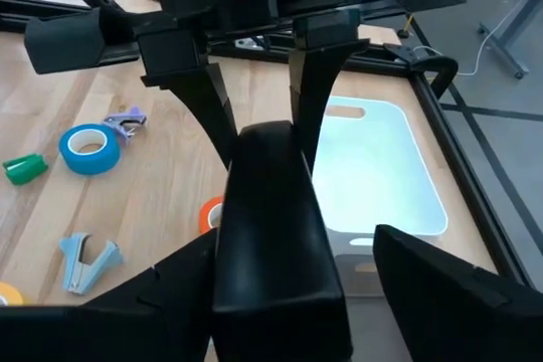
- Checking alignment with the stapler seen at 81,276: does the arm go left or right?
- left
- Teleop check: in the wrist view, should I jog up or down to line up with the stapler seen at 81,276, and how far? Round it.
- down 13 cm
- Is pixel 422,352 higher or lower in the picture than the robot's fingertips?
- lower
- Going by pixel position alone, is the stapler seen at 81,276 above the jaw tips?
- no
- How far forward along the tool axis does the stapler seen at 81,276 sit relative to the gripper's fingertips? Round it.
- 15 cm
